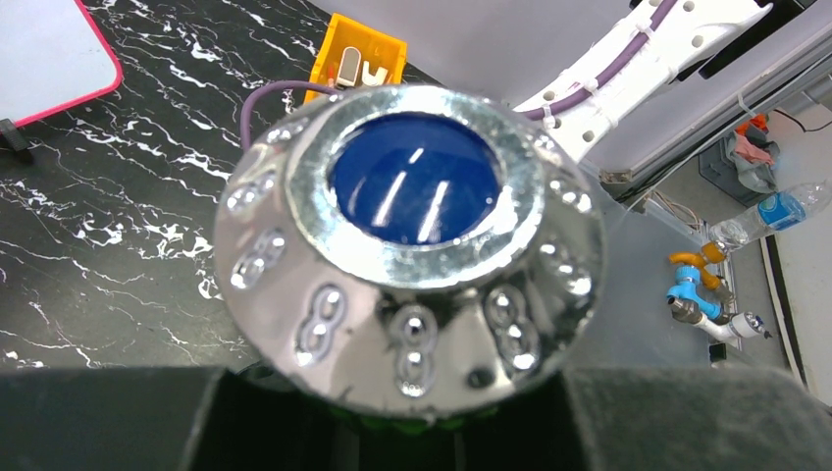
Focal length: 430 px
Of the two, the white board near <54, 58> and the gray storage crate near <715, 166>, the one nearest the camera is the white board.
